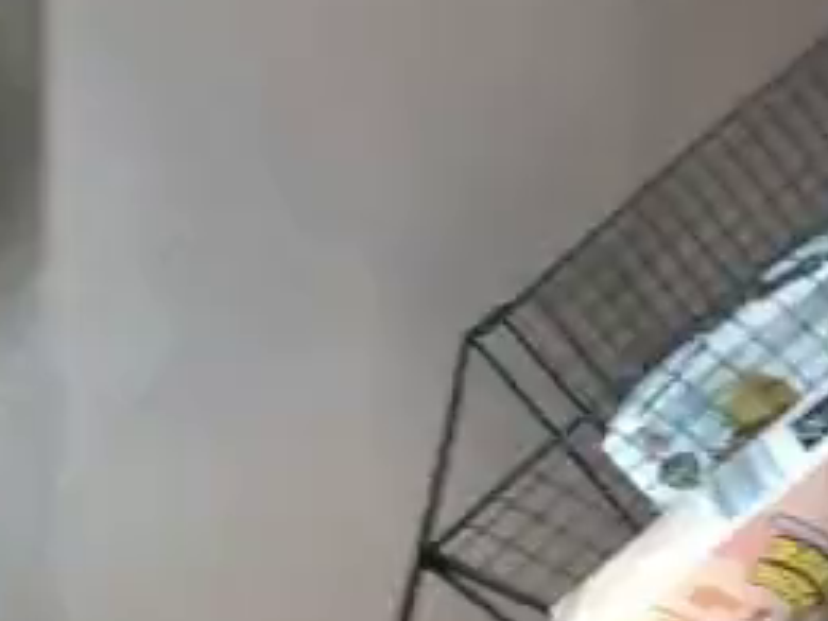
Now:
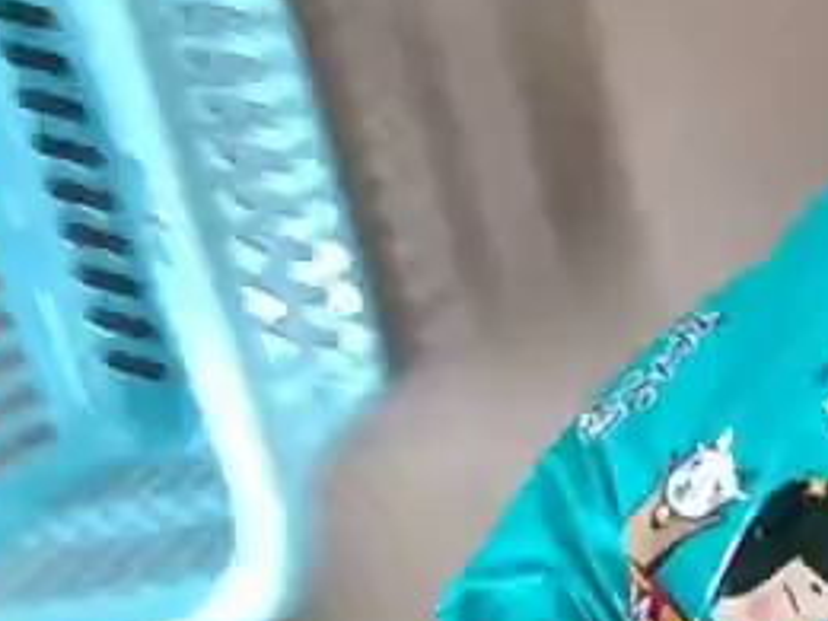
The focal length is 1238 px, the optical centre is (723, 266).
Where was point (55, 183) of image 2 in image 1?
out of view
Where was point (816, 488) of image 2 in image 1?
moved
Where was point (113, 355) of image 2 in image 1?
out of view
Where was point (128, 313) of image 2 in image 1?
out of view
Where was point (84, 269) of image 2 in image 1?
out of view
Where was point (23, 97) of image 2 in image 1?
out of view
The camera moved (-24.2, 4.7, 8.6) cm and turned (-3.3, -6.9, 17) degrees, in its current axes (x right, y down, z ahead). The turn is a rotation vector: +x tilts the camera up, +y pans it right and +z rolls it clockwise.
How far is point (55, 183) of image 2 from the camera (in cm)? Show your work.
Same point in image 1: out of view, so can't triangulate
Estimated depth ≈ 56.6 cm
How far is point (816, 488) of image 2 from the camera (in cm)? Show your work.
Same point in image 1: it moved, so can't triangulate
Estimated depth ≈ 14.9 cm
